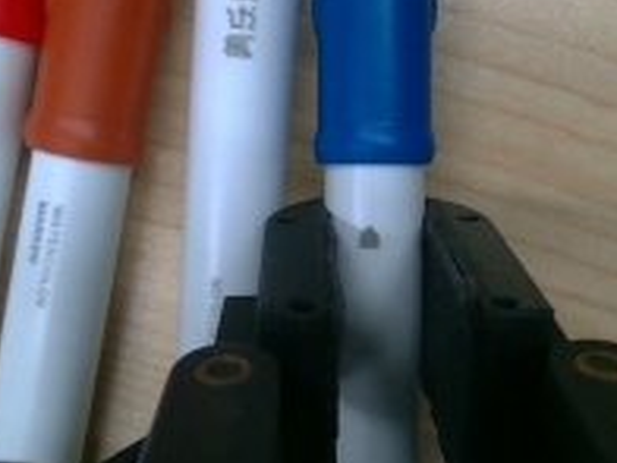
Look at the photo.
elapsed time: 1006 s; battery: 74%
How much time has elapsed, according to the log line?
1006 s
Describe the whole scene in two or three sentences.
Several markers with white barrels lie on a light wood-grain surface. A black gripper has its two fingers on either side of the marker with a blue cap. To the left are another white barrel, a marker with an orange cap and part of one with a red cap.
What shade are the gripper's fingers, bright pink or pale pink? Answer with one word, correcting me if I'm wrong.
Black
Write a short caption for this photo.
A black gripper closes around a blue-capped marker beside other markers on a wooden surface.
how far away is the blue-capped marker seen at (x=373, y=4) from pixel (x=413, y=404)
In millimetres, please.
48
